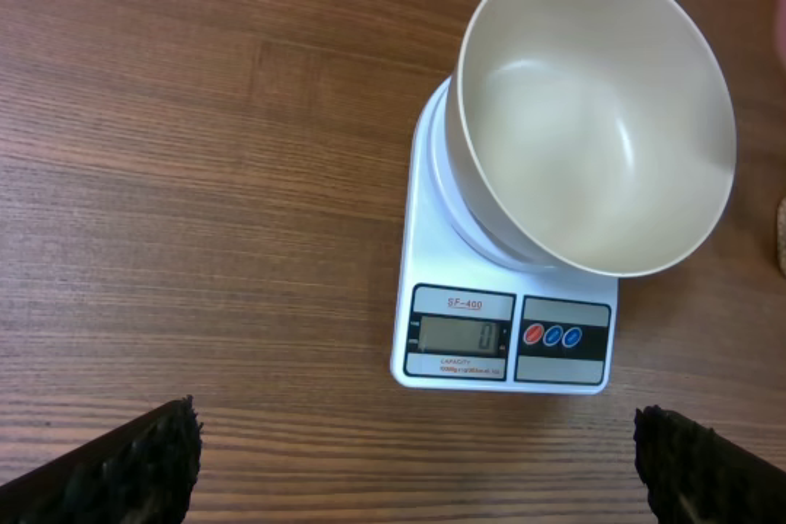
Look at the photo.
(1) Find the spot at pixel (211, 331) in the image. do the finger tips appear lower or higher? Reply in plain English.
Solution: In the image, the finger tips appear lower than the spot at pixel (211, 331).
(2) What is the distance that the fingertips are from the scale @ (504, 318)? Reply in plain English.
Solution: From the fingertips, the distance to the scale @ (504, 318) comes to 20.7 cm.
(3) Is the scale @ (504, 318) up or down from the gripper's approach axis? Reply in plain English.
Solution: In the gripper frame, pointing straight at the scale @ (504, 318) requires the gripper to move down.
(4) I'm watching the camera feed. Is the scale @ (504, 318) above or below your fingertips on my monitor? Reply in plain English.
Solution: In the photo, the scale @ (504, 318) is above the fingertips.
